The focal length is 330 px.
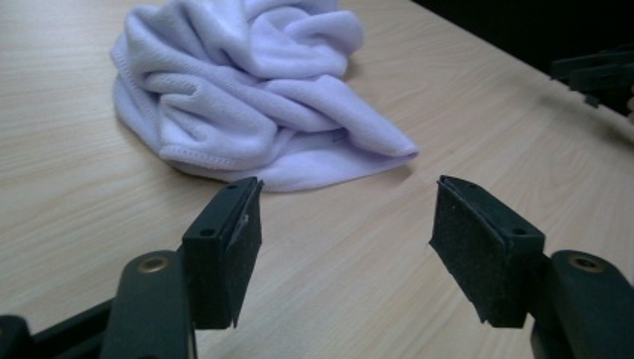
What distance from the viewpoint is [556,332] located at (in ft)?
0.200

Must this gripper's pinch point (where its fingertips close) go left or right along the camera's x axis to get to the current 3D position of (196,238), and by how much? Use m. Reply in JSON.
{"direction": "left", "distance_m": 0.035}

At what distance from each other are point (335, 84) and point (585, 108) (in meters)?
0.470

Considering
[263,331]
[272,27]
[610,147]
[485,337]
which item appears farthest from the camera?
[610,147]

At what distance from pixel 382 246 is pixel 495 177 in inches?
5.94

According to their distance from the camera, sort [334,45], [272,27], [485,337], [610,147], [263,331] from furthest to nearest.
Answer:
[610,147], [334,45], [272,27], [485,337], [263,331]

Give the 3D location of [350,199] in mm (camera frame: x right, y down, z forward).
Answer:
(22, 13, 212)

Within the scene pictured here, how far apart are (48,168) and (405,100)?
0.292 metres

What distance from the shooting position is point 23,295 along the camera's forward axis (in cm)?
12.6

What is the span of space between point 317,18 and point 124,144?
17.8 centimetres

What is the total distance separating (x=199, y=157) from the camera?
0.169 m

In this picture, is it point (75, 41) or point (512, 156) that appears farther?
point (512, 156)

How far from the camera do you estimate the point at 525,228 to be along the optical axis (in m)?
0.069

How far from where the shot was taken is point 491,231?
0.072 metres

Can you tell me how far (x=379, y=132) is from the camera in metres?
0.217

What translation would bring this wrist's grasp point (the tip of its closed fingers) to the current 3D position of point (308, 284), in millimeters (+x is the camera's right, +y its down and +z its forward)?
(-14, 45, 49)

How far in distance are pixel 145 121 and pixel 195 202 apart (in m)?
0.065

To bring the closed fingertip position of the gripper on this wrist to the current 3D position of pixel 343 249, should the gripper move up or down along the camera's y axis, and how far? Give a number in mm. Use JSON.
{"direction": "down", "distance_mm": 32}

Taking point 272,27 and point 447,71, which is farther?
point 447,71

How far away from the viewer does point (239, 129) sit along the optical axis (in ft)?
0.600

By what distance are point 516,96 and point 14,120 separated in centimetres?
51.1

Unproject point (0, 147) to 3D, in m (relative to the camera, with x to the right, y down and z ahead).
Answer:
(-0.163, -0.017, 0.167)

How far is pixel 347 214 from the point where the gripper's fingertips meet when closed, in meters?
0.090

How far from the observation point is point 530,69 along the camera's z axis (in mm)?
543

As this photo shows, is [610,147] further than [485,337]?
Yes

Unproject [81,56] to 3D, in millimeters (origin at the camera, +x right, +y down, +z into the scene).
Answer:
(-171, -90, 233)

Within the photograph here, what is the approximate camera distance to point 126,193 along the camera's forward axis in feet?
0.554
